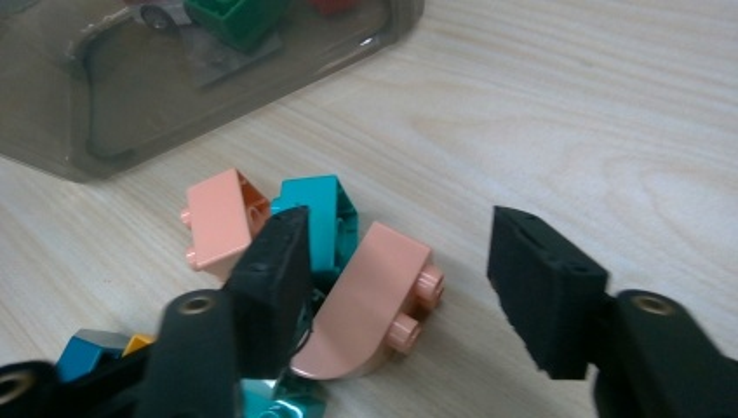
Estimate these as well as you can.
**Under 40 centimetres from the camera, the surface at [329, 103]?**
Yes.

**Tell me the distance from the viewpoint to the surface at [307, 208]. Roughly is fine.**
About 10 centimetres.

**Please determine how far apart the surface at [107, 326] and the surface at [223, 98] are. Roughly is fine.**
About 11 centimetres.

